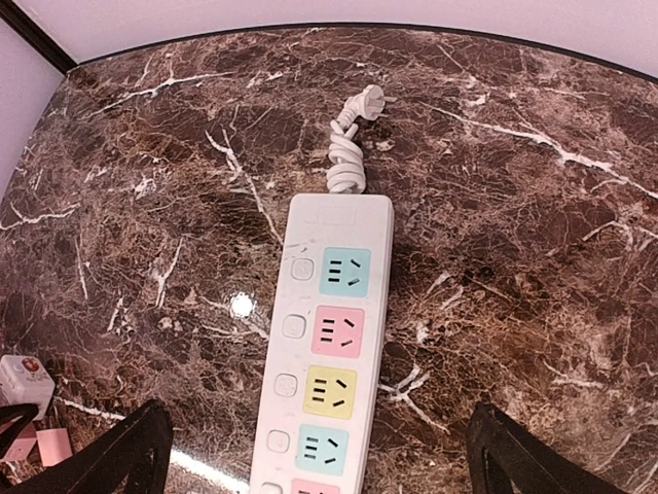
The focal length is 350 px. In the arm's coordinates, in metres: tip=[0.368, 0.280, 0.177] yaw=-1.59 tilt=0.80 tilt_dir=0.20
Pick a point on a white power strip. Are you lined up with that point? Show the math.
White power strip: pixel (321, 378)
Where the gripper would land if lowered vertically: (366, 392)
Error right in the picture ≈ -0.030 m
Error up in the picture ≈ 0.010 m
Picture right, in the arm's axes = (cos(yaw), sin(yaw)) = (cos(-1.59), sin(-1.59)) = (-0.019, -1.000)
Picture up, in the arm's axes = (-sin(yaw), cos(yaw)) = (1.000, -0.019)
Move = error right × picture right + error up × picture up = -0.030 × (-0.019, -1.000) + 0.010 × (1.000, -0.019) = (0.011, 0.030) m
New position = tip + move = (0.368, 0.280) + (0.011, 0.030) = (0.379, 0.310) m
Distance to move = √(0.011² + 0.030²) = 0.032 m
Lined up (within 0.02 m)? 0.032 ≥ 0.02, so no
